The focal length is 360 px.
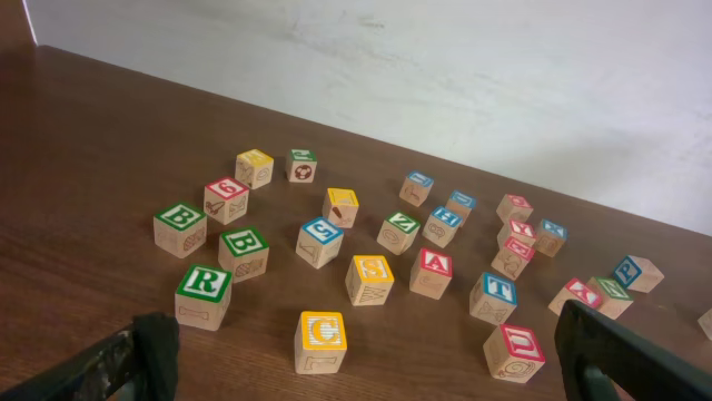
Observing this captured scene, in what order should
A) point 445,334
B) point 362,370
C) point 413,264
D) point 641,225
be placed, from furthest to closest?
point 641,225, point 413,264, point 445,334, point 362,370

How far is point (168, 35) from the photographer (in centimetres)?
55.5

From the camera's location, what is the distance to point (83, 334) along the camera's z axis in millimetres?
230

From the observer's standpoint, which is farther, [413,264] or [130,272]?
[413,264]

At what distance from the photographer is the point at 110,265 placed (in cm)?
27.7

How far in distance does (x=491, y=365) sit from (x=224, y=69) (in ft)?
1.800

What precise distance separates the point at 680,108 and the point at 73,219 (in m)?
0.780

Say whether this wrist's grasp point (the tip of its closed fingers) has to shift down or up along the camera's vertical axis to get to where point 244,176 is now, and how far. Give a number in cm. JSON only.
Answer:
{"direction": "up", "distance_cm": 6.1}

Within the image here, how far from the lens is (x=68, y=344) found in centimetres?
22.2

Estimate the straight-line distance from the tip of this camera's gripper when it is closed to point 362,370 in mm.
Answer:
188

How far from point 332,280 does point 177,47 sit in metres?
0.470

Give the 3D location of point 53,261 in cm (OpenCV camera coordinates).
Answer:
(-22.6, 4.5, 26.7)

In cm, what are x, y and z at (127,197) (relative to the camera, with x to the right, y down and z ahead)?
(-21.9, -0.3, 34.3)

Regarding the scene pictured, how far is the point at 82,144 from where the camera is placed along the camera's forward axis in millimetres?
394

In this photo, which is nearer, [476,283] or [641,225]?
[476,283]

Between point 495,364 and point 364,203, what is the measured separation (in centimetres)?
22.8

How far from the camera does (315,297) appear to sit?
0.305 metres

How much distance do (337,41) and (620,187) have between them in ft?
1.748

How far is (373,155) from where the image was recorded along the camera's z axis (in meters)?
0.560

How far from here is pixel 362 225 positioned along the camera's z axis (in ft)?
1.332

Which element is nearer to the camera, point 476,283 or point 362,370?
point 362,370

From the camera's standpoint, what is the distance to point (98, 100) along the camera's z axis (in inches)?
18.89

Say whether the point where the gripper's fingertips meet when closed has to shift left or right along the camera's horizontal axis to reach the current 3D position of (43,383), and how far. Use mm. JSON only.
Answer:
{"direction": "left", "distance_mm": 50}

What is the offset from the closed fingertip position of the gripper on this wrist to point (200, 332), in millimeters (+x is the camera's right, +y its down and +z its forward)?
(-108, 58, 156)

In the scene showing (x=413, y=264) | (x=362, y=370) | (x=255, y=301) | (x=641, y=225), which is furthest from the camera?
(x=641, y=225)

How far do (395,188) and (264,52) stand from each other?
294 mm

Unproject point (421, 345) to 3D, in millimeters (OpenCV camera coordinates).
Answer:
(52, 117, 292)
